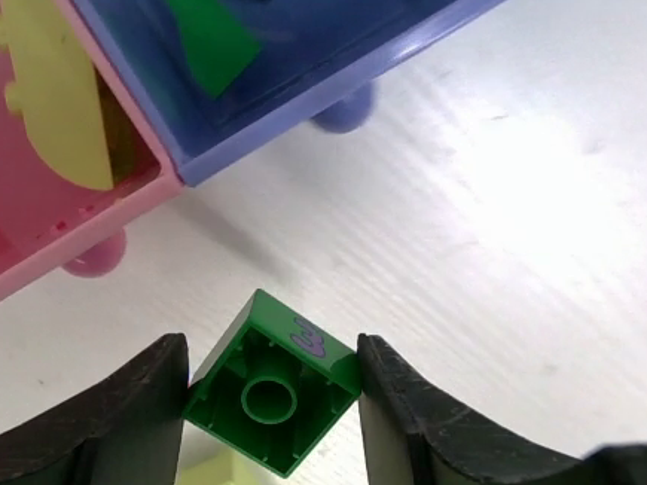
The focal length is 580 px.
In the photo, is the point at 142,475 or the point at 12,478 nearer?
the point at 12,478

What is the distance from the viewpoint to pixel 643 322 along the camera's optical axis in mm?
211

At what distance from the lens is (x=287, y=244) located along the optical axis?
0.19 metres

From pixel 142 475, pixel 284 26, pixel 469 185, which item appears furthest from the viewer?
pixel 469 185

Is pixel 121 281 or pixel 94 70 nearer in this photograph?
pixel 94 70

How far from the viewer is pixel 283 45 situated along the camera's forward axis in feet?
0.56

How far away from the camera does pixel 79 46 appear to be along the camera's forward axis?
5.38 inches

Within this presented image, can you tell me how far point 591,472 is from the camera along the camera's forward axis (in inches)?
1.50

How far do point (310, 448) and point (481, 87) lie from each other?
0.12m

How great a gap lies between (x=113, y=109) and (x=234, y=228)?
5.6cm

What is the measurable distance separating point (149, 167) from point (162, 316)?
2.68 inches

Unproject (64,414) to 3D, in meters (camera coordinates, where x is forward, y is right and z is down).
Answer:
(0.090, -0.042, 0.028)

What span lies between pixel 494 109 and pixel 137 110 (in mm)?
119

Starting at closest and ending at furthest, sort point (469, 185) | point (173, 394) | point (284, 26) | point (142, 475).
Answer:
point (142, 475)
point (173, 394)
point (284, 26)
point (469, 185)

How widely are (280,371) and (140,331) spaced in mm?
77

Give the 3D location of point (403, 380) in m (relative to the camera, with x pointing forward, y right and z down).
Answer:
(0.108, 0.015, 0.026)

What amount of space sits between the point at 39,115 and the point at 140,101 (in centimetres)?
4.8

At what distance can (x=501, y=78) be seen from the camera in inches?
7.27

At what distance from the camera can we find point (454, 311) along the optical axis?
0.20m

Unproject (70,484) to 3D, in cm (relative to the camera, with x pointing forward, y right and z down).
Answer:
(6.8, -3.1, 3.0)

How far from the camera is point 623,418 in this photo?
0.22m

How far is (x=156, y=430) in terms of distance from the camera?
0.11 m

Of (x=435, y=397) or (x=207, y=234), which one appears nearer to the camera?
(x=435, y=397)
